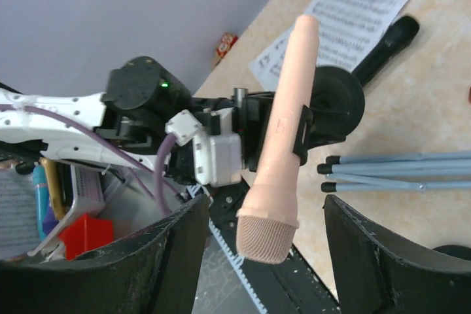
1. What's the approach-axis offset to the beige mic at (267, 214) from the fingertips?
That'd be 0.021 m.
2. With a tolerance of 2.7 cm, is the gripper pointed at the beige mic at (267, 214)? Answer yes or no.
no
